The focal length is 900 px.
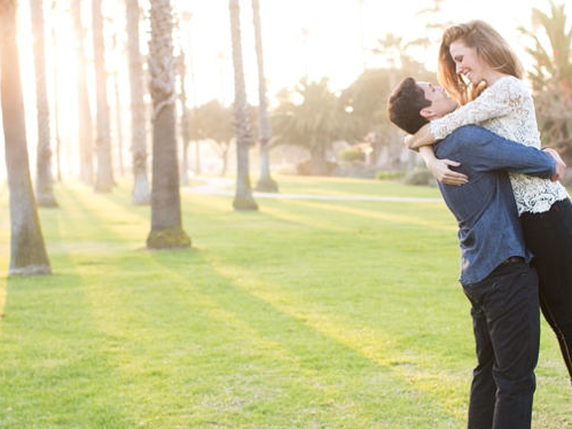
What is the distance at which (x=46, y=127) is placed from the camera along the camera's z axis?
2902 cm

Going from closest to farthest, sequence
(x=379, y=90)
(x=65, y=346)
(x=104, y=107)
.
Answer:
(x=65, y=346) → (x=104, y=107) → (x=379, y=90)

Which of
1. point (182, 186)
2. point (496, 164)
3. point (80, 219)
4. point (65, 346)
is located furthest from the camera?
point (182, 186)

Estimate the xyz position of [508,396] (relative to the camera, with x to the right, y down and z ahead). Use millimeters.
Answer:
(961, 785, 3845)

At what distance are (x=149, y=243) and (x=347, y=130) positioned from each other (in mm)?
44034

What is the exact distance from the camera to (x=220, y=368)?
6.99m

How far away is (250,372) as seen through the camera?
6861 mm

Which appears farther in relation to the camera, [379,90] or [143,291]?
[379,90]

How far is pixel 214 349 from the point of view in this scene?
775cm

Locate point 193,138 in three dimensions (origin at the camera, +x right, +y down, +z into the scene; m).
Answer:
(-6.97, -5.74, 68.00)

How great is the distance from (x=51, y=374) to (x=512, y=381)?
168 inches

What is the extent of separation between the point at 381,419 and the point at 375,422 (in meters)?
0.08

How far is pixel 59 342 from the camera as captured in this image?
828 cm

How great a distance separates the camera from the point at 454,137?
12.4 feet

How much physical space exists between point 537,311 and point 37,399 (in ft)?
12.6

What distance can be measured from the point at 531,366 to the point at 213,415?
250 cm

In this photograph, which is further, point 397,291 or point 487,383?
point 397,291

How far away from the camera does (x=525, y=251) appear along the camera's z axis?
377 cm

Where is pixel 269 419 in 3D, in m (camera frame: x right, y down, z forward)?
(-0.10, 1.27, 5.59)

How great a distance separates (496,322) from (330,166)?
56916mm

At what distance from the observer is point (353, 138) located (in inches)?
2370

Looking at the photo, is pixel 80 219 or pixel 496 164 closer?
pixel 496 164

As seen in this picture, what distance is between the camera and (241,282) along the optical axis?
11.9 m
